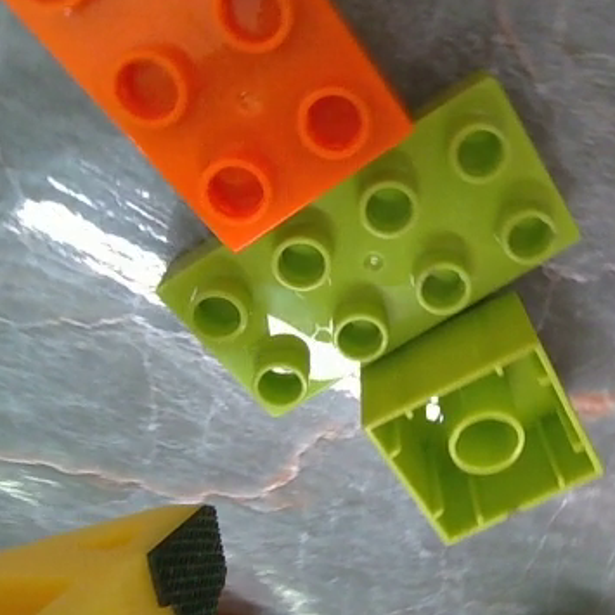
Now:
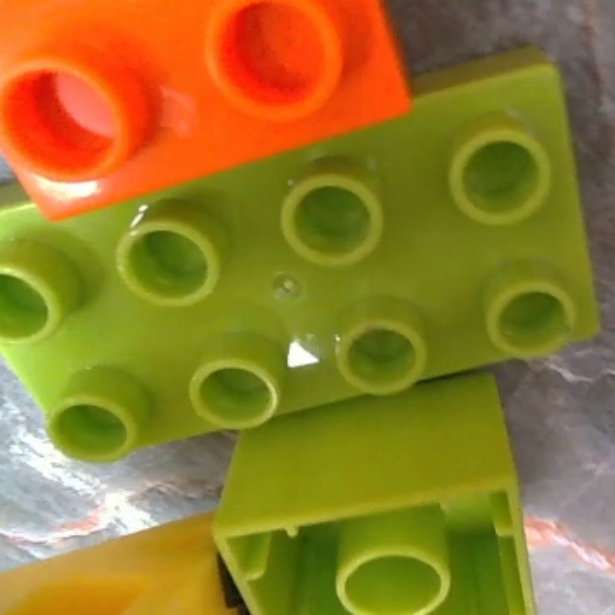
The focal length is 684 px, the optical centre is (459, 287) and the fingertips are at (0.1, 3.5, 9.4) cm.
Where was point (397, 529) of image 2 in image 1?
[477, 401]
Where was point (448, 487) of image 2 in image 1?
[500, 357]
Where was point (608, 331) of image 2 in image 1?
[595, 238]
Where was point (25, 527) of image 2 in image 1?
[244, 488]
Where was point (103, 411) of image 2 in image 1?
[284, 372]
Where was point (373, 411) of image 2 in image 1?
[446, 332]
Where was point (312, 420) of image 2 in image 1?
[411, 348]
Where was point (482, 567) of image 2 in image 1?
[547, 420]
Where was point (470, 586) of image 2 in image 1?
[541, 434]
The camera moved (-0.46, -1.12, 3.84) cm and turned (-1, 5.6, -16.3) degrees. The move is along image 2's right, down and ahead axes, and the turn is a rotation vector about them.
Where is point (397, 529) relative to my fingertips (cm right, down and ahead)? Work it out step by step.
Match in image 1: (477, 401)
Lens distortion: small
Corrected for the turn = (477, 401) rotated by (1, -5.6, 16.3) degrees = (380, 380)
Parallax in y = 380 - 529 = -149 px
Pixels from centre = 380 - 287 = 93 px
Depth = (focal length × move down - pixels from centre × move ahead) / parallax = (684 × (-1.12) - 93 × 3.84) / (-149) = (-766.08 - 357.12) / (-149) = -1123.2 / (-149) = 7.5 cm
Right of the camera = (x - centre x) × depth / focal length = (397 - 459) × 7.5 / 684 = -0.7 cm
Down from the camera = (y - centre y) × depth / focal length = (529 - 287) × 7.5 / 684 = 2.7 cm
Offset = (right, down, depth) - fingertips = (-0.7, 2.7, 7.5) - (0.1, 3.5, 9.4) = (-0.8, -0.8, -1.9) cm
Between the fingers? maybe
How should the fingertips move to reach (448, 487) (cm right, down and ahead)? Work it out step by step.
Match in image 1: (500, 357)
Lens distortion: small
Corrected for the turn = (500, 357) rotated by (1, -5.6, 16.3) degrees = (414, 344)
Parallax in y = 344 - 487 = -143 px
Pixels from centre = 344 - 287 = 57 px
Depth = (focal length × move down - pixels from centre × move ahead) / parallax = (684 × (-1.12) - 57 × 3.84) / (-143) = (-766.08 - 218.88) / (-143) = -984.96 / (-143) = 6.9 cm
Right of the camera = (x - centre x) × depth / focal length = (448 - 459) × 6.9 / 684 = -0.1 cm
Down from the camera = (y - centre y) × depth / focal length = (487 - 287) × 6.9 / 684 = 2.0 cm
Offset = (right, down, depth) - fingertips = (-0.1, 2.0, 6.9) - (0.1, 3.5, 9.4) = (-0.2, -1.5, -2.5) cm
Between the fingers? no
